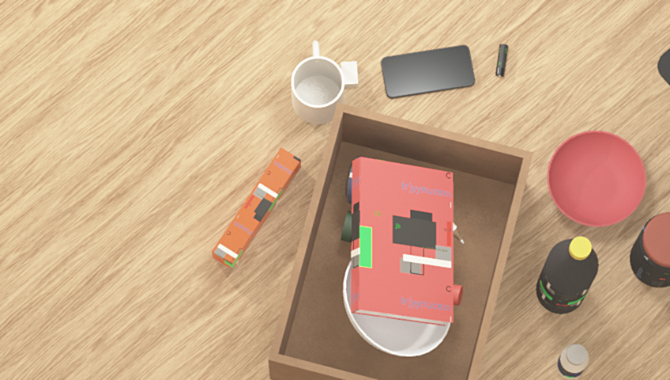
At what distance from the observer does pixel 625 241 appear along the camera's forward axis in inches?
154.15

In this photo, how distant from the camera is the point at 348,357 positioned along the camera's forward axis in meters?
3.865

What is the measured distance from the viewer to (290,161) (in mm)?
3895

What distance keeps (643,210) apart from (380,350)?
1.519 ft

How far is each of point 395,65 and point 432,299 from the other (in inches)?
17.12

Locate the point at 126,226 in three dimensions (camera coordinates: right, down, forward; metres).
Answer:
(-0.321, 0.057, 3.914)

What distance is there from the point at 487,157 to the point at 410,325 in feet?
0.915

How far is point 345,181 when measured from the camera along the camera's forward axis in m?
3.931

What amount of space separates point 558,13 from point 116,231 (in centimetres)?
77.3

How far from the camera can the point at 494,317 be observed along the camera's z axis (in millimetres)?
3885

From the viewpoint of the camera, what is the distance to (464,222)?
154.22 inches

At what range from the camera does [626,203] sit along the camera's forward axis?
3.913 m

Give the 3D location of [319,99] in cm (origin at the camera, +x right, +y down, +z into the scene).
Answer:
(-2.4, -14.1, 396.1)

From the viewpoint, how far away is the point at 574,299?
3783mm
